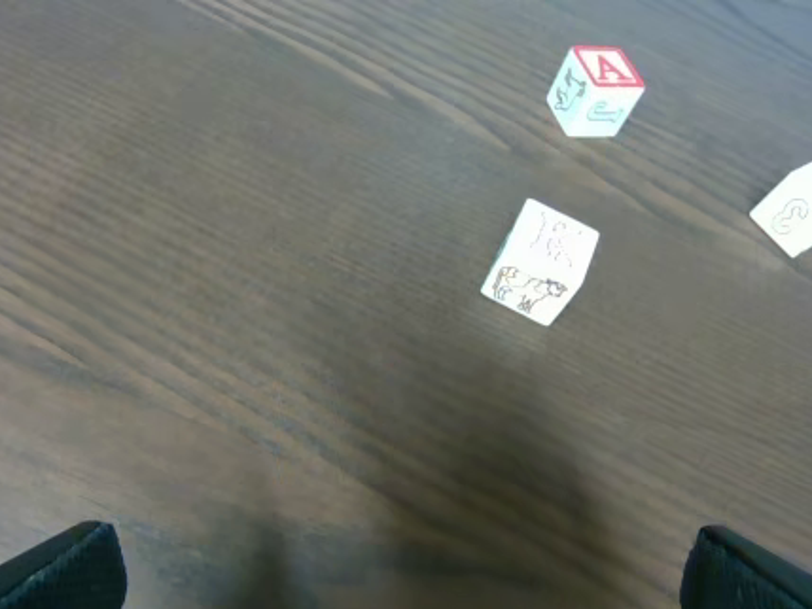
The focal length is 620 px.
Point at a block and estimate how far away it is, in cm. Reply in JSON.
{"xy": [542, 261], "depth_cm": 21.9}
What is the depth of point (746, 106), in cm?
35.7
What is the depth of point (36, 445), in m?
0.178
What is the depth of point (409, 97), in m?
0.292
